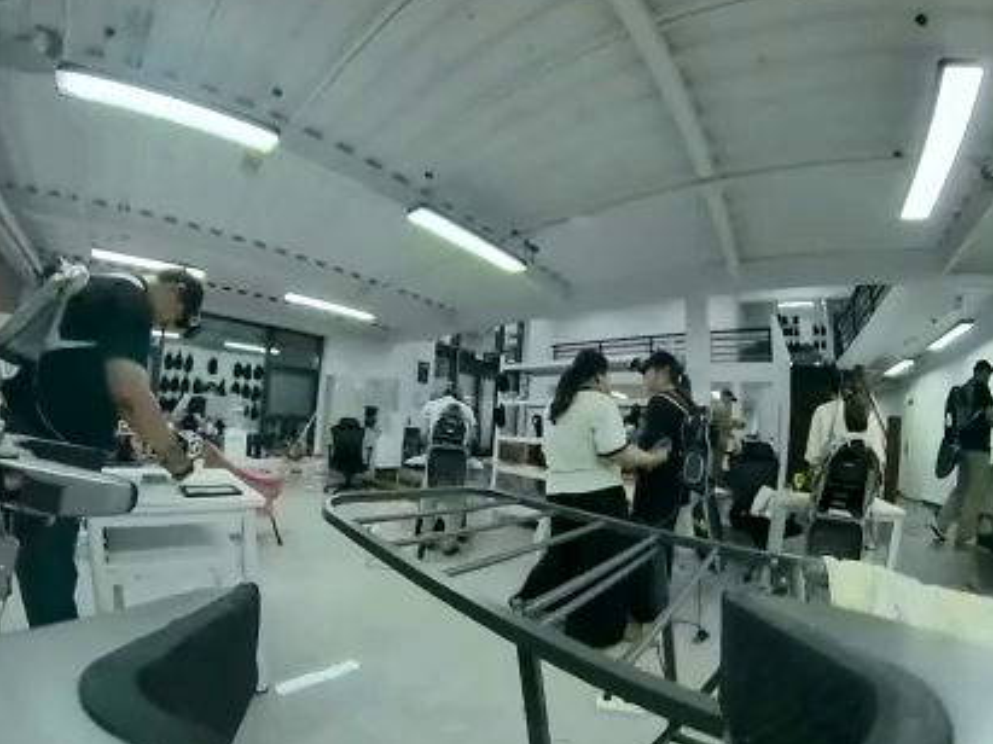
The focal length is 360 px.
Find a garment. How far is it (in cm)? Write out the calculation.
Position in the image: (588, 431)
Edges: (585, 392), (585, 491)
Span in the image = 491 - 392 = 99 px
True span ≈ 47.2 cm
Distance from the camera = focal length * true span / span in the image = 360 * 47.2 / 99 = 171.6 cm
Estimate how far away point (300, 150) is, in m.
1.912
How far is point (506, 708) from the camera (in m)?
1.214
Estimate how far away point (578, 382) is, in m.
1.754
